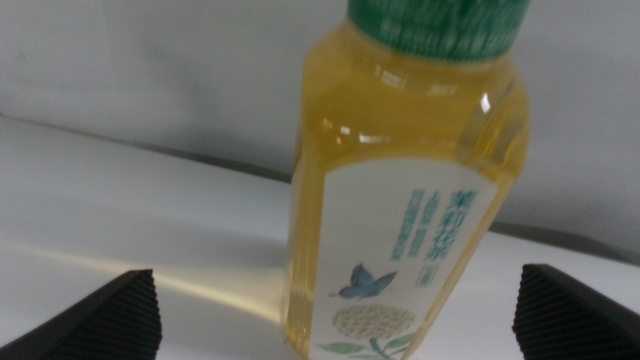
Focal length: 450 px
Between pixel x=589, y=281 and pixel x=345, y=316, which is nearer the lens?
pixel x=345, y=316
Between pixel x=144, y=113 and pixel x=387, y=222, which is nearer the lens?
pixel x=387, y=222
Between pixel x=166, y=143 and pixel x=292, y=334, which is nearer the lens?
pixel x=292, y=334
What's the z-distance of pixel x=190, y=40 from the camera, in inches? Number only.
9.5
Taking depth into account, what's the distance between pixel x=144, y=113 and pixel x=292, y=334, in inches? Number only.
6.8
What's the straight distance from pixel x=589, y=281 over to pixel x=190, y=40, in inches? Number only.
10.1
